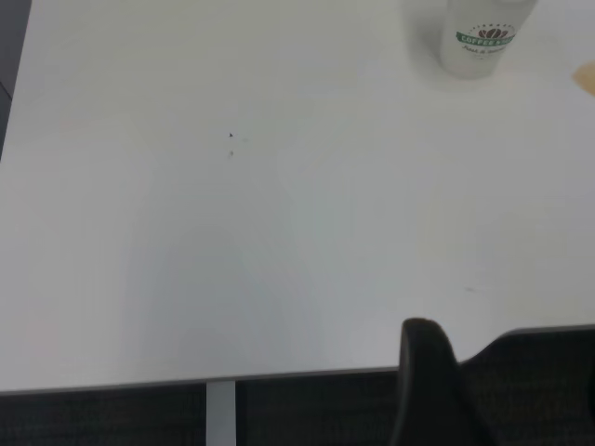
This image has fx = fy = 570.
<question>what is distance of the point at (x=121, y=360) to the camera</question>
<answer>I'd say 45.4 centimetres.</answer>
<question>What's the depth to the point at (x=19, y=416)?</question>
<answer>Close to 115.8 centimetres.</answer>
<question>distance from camera to the point at (x=226, y=325)?</question>
<answer>Looks like 46.6 centimetres.</answer>
<question>How far from the camera would you say the point at (x=50, y=183) is?</question>
<answer>Estimated at 52.2 centimetres.</answer>
<question>Which lies at the greater depth: the point at (x=327, y=326) or the point at (x=432, y=103)?</question>
<answer>The more distant is the point at (x=432, y=103).</answer>
